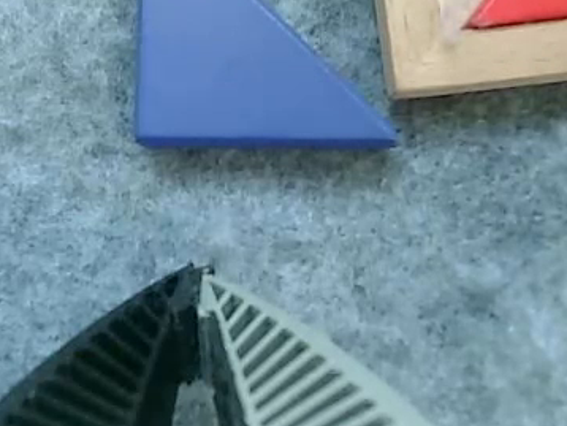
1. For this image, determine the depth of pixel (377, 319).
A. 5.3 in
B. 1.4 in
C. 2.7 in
A
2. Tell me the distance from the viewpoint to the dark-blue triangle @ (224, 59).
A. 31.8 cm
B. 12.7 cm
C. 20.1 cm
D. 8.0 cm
B
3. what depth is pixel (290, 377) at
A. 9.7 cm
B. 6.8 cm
A
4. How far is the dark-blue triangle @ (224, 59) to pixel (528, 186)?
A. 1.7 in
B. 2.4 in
B
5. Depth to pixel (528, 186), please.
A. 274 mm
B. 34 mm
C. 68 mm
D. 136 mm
D
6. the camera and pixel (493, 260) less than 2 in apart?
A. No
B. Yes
A
